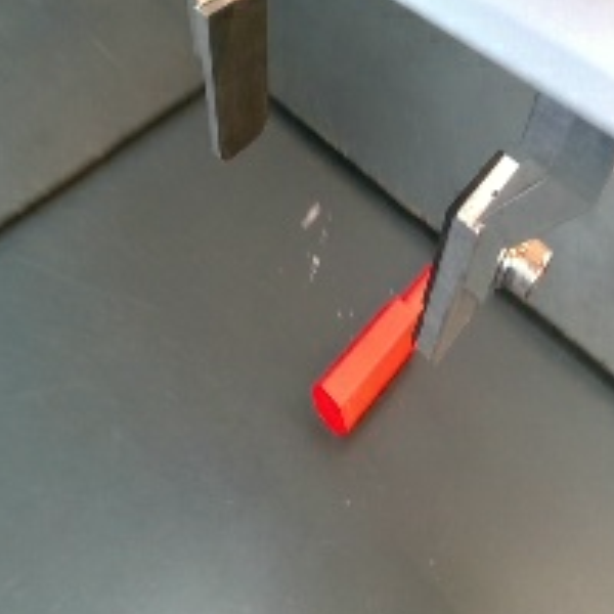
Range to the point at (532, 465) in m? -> 0.219
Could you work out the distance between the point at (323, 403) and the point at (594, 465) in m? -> 0.126
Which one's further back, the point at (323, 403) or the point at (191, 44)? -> point at (191, 44)
